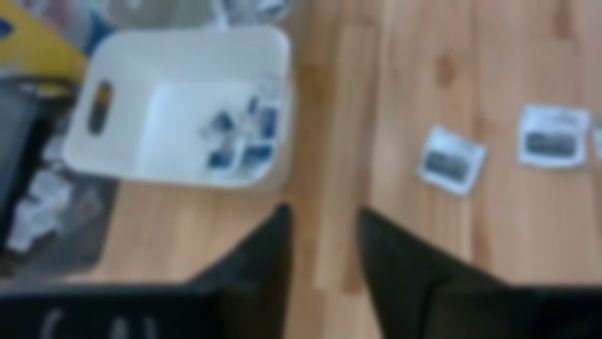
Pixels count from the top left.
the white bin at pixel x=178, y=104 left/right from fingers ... Left 15.3cm.
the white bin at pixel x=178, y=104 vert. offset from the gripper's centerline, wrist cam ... Up 1.0cm.
